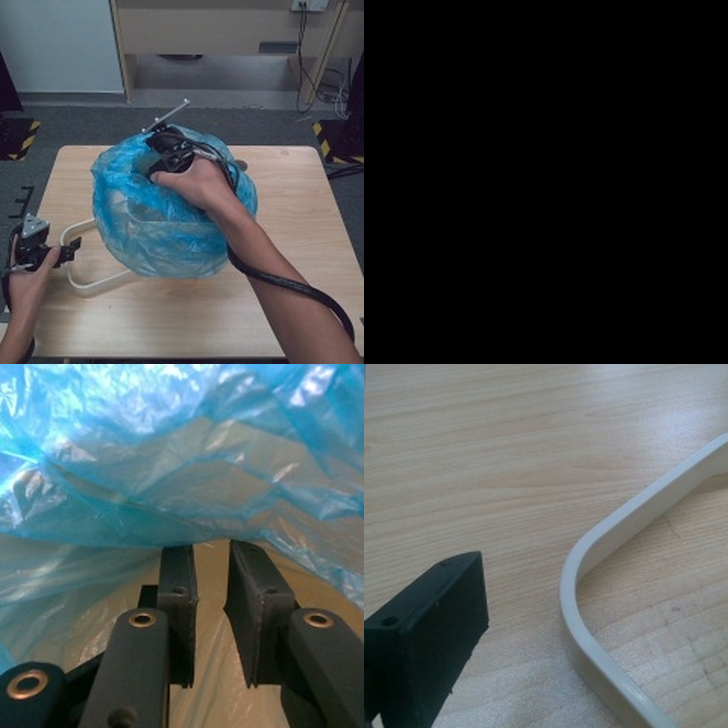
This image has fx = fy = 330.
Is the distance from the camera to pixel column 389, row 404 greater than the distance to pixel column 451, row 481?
yes

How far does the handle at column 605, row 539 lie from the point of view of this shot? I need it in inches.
Looks like 6.0 in.

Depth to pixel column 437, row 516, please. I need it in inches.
7.9 in or so.

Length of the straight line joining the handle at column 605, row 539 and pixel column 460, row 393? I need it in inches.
Approximately 7.8 in.

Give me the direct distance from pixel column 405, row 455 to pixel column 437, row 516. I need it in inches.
Estimated: 2.5 in.

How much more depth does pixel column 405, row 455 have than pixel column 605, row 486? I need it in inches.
1.2 in behind.

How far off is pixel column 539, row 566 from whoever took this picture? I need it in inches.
6.8 in or so.

